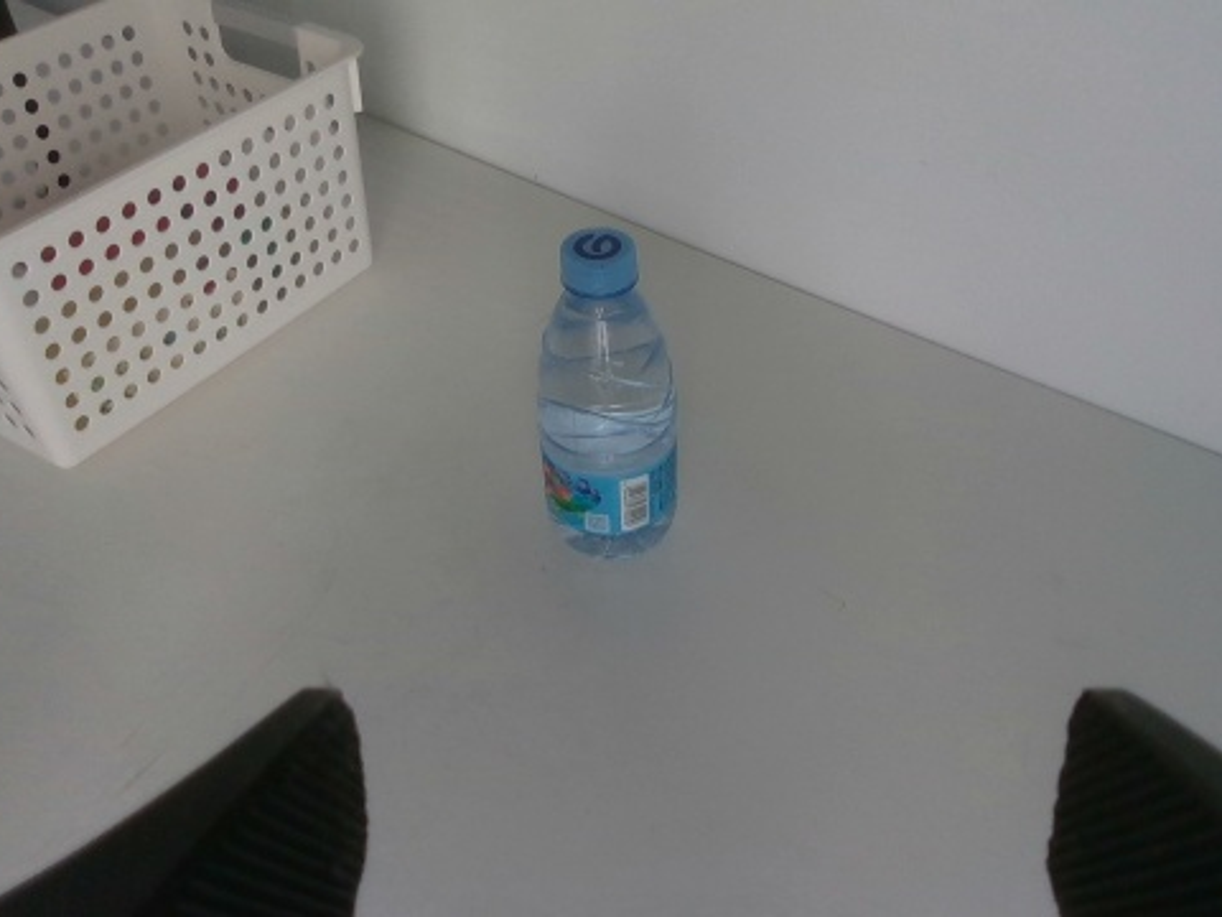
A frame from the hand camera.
**Question:** open gripper how much for the bottle in millimetres?
**Answer:** 59 mm

**Question:** Of the dustbin and the bottle, which lies nearer to the camera?
**Answer:** The bottle

**Question:** how far is it the bottle at (612, 406) to the dustbin at (120, 207)
[millimetres]
**Answer:** 268 mm

